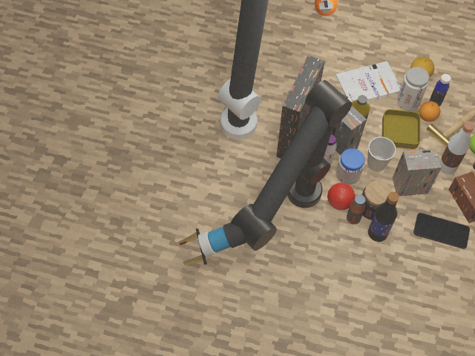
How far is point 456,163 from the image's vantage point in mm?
2220

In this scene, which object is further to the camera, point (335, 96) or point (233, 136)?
point (233, 136)

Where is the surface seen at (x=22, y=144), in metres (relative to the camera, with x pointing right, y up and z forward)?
(-0.681, 0.107, 2.306)

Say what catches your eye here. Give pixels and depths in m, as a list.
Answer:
- bottle (384, 218): 2.034 m
- tray (402, 127): 2.354 m

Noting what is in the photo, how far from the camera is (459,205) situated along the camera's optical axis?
7.256 ft

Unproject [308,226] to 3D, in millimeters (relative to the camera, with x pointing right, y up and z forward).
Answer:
(213, -146, 2180)

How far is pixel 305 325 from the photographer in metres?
2.030

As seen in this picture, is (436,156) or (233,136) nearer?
(436,156)

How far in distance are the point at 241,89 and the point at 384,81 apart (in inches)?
22.31

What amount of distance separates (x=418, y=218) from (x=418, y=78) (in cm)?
44.4

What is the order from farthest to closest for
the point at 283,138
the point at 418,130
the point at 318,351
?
the point at 418,130 → the point at 283,138 → the point at 318,351

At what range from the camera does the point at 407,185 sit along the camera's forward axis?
7.146ft

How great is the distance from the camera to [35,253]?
212.4 centimetres

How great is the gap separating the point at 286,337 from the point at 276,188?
462mm

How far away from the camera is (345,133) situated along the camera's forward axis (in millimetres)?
2194

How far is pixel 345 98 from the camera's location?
1.816 metres

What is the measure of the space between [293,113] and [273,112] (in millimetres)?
326

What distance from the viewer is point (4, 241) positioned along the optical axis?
214.1cm
